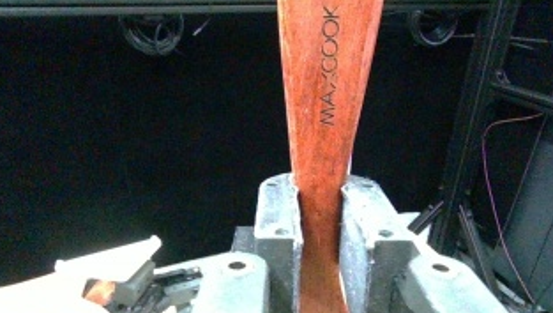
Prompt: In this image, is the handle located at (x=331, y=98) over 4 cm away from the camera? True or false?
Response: true

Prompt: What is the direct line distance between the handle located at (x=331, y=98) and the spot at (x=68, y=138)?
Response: Straight line: 95.4 cm.

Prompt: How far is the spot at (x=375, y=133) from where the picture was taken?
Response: Depth: 120.9 cm.

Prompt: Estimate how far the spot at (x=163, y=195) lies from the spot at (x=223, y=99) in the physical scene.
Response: About 30.8 cm, straight-line.

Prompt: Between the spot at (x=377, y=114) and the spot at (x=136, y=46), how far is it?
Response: Roughly 70.2 cm.

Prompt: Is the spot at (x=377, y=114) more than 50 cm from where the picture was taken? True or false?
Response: true

